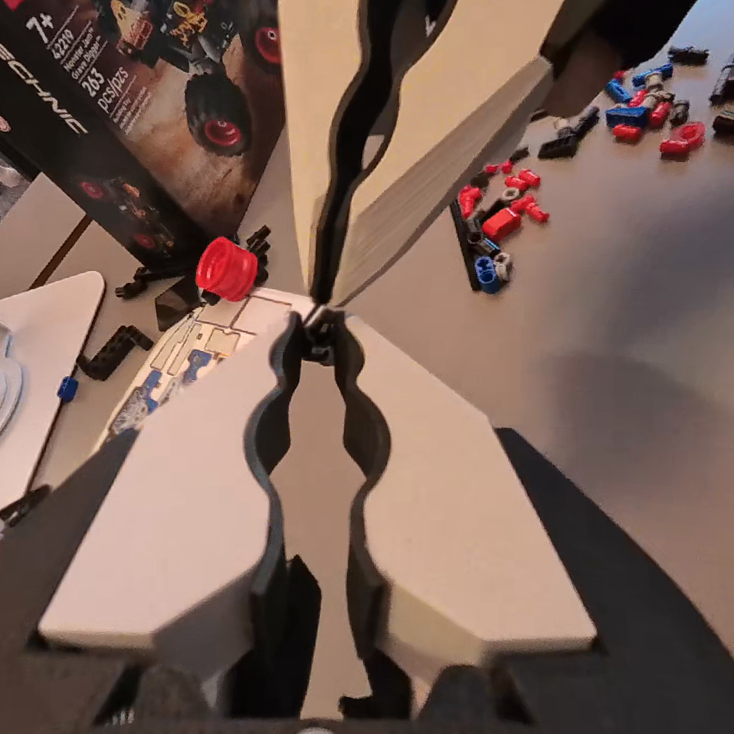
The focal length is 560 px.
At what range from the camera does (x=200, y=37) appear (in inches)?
12.62

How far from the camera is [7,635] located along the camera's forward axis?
59 mm

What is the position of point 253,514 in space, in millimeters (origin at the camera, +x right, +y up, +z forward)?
(-17, -21, 77)

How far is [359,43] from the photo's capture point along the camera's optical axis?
0.378 feet

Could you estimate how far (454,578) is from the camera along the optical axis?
0.232 ft

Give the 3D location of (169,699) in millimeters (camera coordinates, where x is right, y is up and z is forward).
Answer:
(-21, -34, 55)

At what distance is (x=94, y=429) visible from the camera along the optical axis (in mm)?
316

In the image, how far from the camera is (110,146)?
0.280m

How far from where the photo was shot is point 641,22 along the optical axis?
12.1 centimetres

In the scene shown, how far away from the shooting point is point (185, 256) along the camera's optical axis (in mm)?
351

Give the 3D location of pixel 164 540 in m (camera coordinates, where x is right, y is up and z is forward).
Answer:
(-0.028, -0.023, 0.072)

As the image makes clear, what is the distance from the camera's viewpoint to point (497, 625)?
0.066 metres
